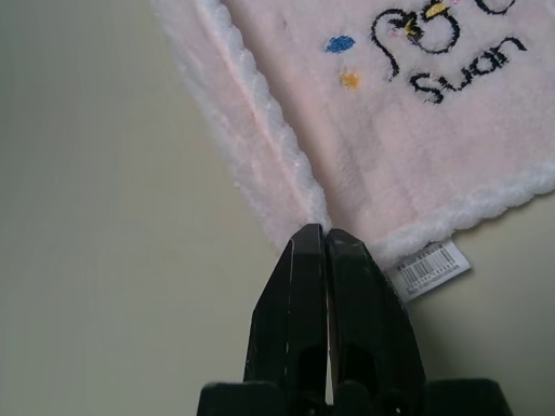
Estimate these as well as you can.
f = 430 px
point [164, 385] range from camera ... 158 mm
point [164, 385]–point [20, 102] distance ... 151 mm
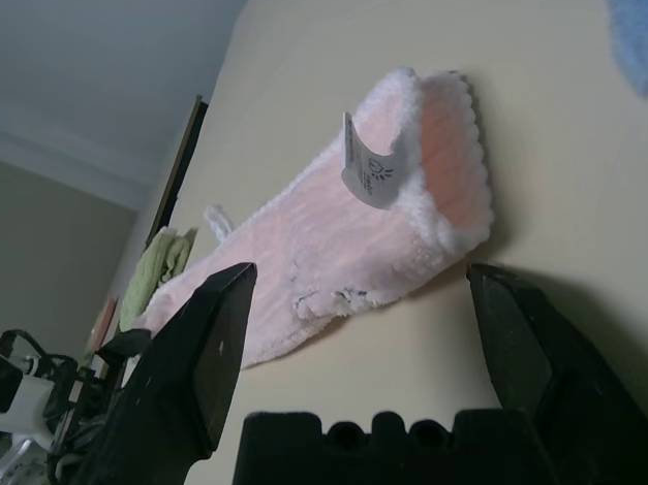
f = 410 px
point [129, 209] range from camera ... 2337 mm
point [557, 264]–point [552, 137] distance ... 43 mm
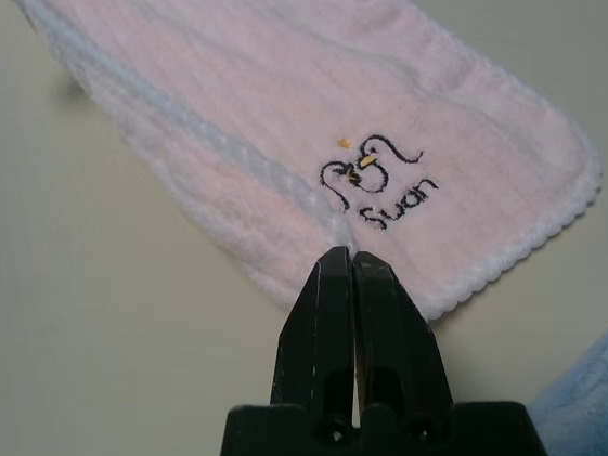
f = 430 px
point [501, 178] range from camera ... 193 mm
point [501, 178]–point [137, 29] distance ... 203 mm
